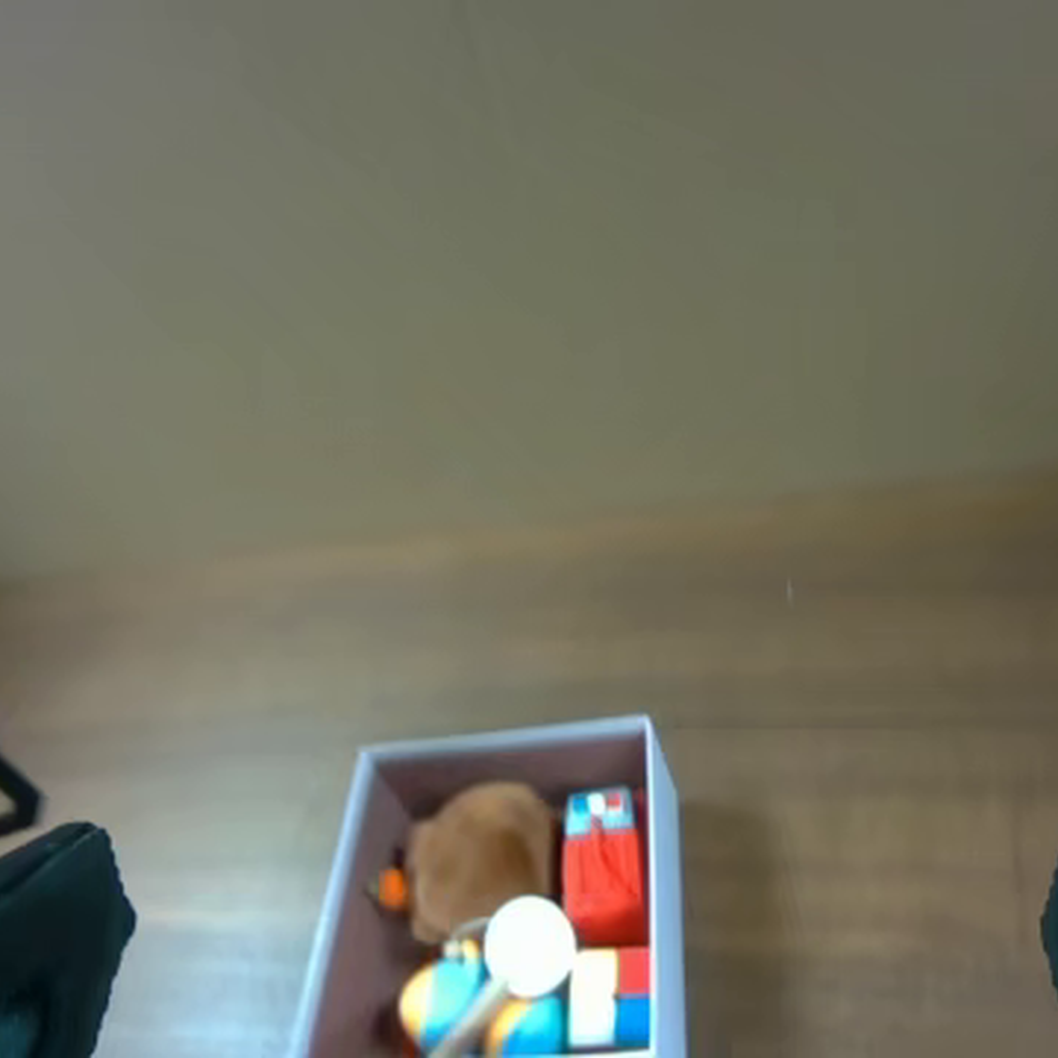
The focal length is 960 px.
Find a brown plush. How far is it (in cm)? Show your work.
Pixel: (483, 850)
Opposite edges: (409, 885), (554, 821)
Size in pixels = √((554 − 409)² + (885 − 821)²) = 158 px
Real size ≈ 9.4 cm
Distance = focal length × real size ÷ size in pixels = 960 × 9.4 ÷ 158 = 57.1 cm
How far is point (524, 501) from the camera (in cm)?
85.6
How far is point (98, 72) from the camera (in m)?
0.631
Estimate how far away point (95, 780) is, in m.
0.778
